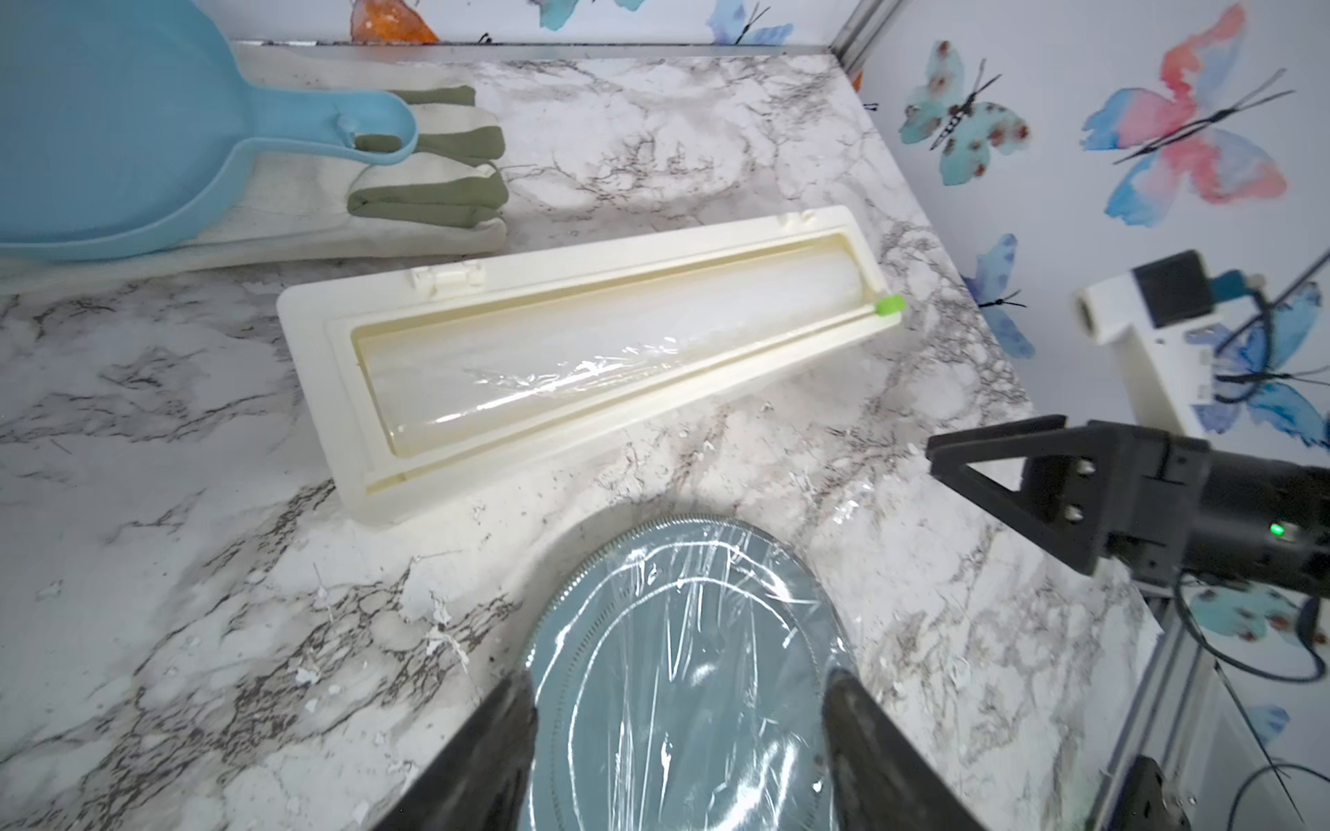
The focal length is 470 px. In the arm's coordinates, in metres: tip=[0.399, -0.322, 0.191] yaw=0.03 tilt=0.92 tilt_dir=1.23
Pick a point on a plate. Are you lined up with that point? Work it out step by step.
Plate: pixel (575, 648)
Going straight down, the gripper lands at: (528, 645)
Error right in the image ≈ 0.025 m
Error up in the image ≈ -0.002 m
Image right, in the arm's axes = (cos(yaw), sin(yaw)) = (cos(0.03), sin(0.03)) = (1.000, 0.030)
Image up, in the arm's axes = (-sin(yaw), cos(yaw)) = (-0.030, 1.000)
Move = error right × image right + error up × image up = 0.025 × (1.000, 0.030) + (-0.002) × (-0.030, 1.000) = (0.025, -0.001) m
New position = tip + move = (0.399, -0.322) + (0.025, -0.001) = (0.424, -0.323) m
Length of the move = √(0.025² + (-0.001)²) = 0.025 m
Lined up (within 0.02 m)? 0.025 ≥ 0.02, so no
